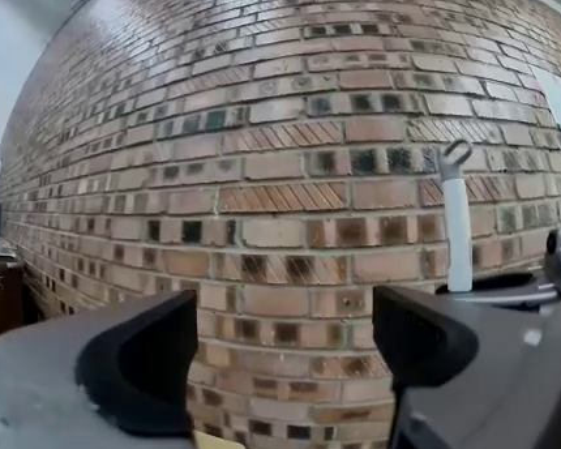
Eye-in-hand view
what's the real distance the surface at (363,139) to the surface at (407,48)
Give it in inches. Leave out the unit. 11.2
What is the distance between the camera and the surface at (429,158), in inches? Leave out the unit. 11.5
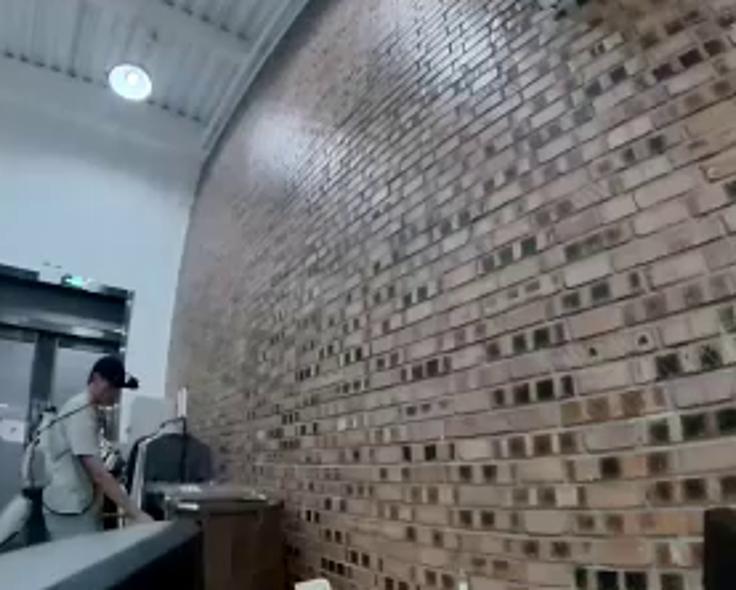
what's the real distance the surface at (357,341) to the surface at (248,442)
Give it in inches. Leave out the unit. 47.6
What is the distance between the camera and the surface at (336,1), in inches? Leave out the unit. 113.0
